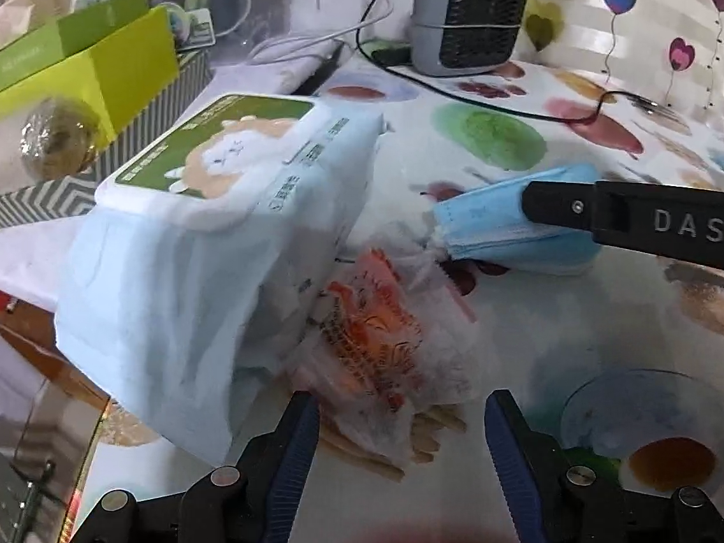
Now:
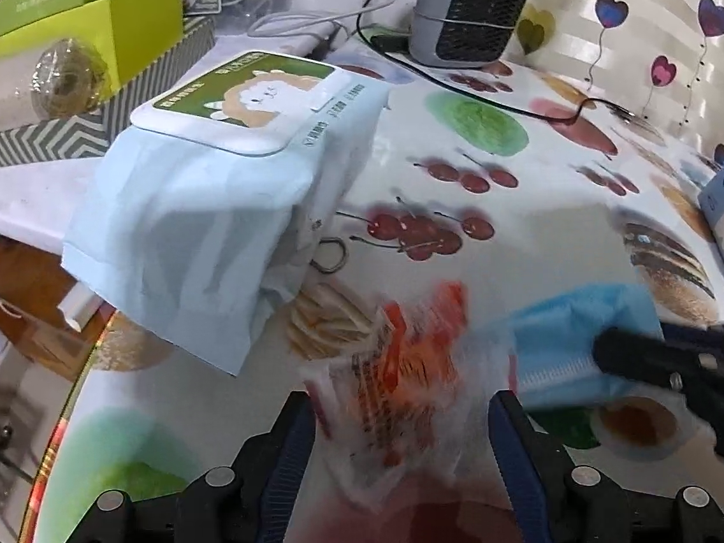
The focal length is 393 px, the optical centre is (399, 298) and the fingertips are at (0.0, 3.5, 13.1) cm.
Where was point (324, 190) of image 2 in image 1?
[307, 250]
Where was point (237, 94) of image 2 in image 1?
[200, 156]
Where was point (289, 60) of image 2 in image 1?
[264, 100]
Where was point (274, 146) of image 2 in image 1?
[235, 217]
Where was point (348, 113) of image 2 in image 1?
[325, 158]
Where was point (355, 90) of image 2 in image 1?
[337, 126]
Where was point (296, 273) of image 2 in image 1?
[287, 341]
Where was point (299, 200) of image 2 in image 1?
[267, 277]
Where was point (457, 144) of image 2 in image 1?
[468, 163]
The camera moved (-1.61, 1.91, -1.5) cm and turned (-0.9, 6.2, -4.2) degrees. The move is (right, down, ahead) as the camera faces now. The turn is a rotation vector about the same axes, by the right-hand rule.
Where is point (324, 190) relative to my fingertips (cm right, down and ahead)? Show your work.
Match in image 1: (307, 250)
Lens distortion: small
With the camera's turn undone = (307, 250) rotated by (0.9, -6.2, 4.2) degrees = (265, 234)
Parallax in x = 265 − 324 = -59 px
Pixels from centre = 265 − 399 = -134 px
Depth = (focal length × move right − pixels from centre × move ahead) ÷ parallax = (393 × (-1.61) − (-134) × (-1.5)) ÷ (-59) = (-632.73 − 201) ÷ (-59) = -833.73 ÷ (-59) = 14.1 cm
Right of the camera ≈ -2.8 cm
Down from the camera ≈ -4.0 cm
From the fingertips = (right, down, depth) − fingertips = (-2.8, -4.0, 14.1) − (0.0, 3.5, 13.1) = (-2.8, -7.5, 1.0) cm
Between the fingers? no
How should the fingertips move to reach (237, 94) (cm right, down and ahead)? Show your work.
Match in image 1: (200, 156)
Lens distortion: large, but it has little effect on this depth
With the camera's turn undone = (200, 156) rotated by (0.9, -6.2, 4.2) degrees = (154, 123)
Parallax in x = 154 − 237 = -83 px
Pixels from centre = 154 − 399 = -245 px
Depth = (focal length × move right − pixels from centre × move ahead) ÷ parallax = (393 × (-1.61) − (-245) × (-1.5)) ÷ (-83) = (-632.73 − 367.5) ÷ (-83) = -1000.23 ÷ (-83) = 12.1 cm
Right of the camera ≈ -5.9 cm
Down from the camera ≈ -7.5 cm
From the fingertips = (right, down, depth) − fingertips = (-5.9, -7.5, 12.1) − (0.0, 3.5, 13.1) = (-5.9, -11.0, -1.0) cm
Between the fingers? no
